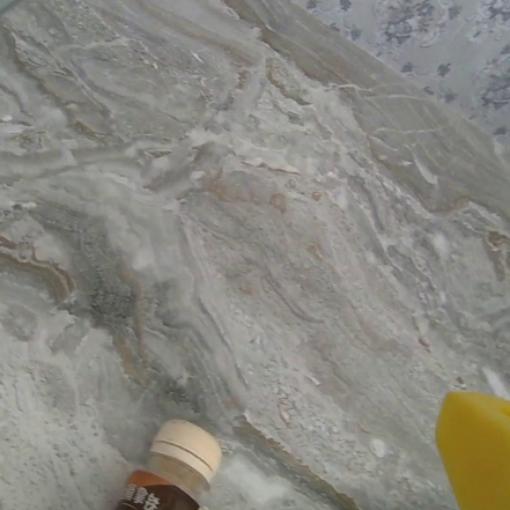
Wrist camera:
The remaining forward travel before the fingers are even with the bottle at column 164, row 492 is 5.6 cm.
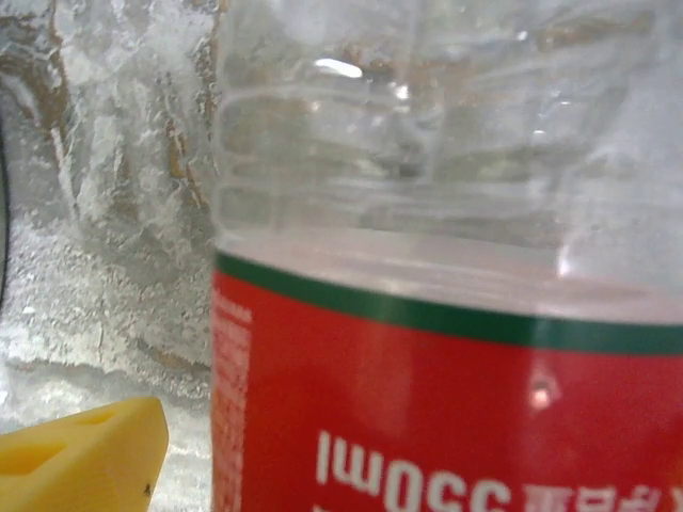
The remaining forward travel before the fingers are even with the bottle at column 432, row 288 is 0.5 cm.
